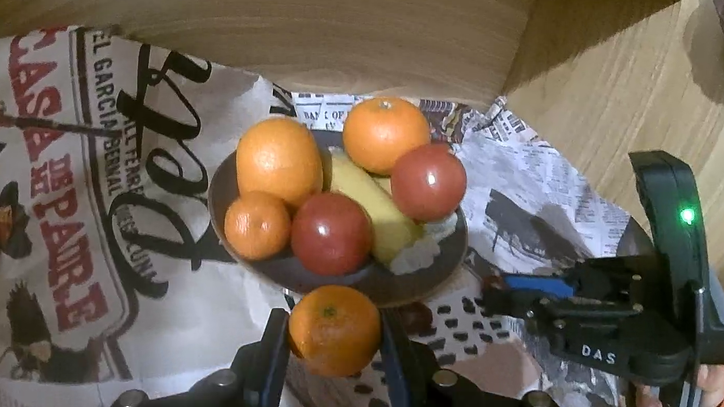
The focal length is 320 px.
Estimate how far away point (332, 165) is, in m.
0.225
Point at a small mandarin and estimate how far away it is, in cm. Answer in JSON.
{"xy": [333, 331], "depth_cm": 10.0}
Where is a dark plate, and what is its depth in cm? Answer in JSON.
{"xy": [444, 266], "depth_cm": 20.5}
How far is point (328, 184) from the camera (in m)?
0.221
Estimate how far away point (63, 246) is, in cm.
17.0
